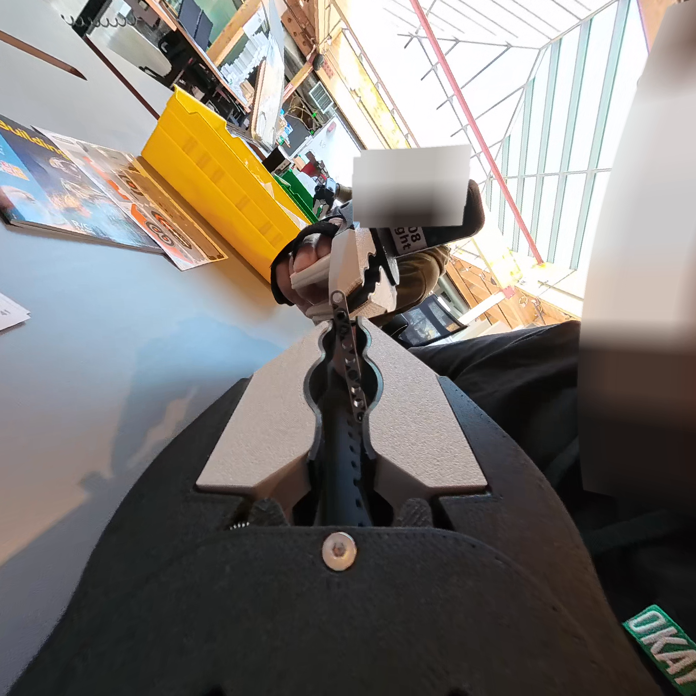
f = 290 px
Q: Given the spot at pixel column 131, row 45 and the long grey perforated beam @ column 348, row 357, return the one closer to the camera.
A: long grey perforated beam @ column 348, row 357
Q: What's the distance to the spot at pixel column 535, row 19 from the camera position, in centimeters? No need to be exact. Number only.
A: 442
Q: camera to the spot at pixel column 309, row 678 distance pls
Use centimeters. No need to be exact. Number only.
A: 4
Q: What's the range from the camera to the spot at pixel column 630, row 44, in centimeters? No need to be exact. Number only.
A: 371
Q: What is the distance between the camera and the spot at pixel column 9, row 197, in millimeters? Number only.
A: 192
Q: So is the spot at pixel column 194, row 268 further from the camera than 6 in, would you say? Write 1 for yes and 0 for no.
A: 1
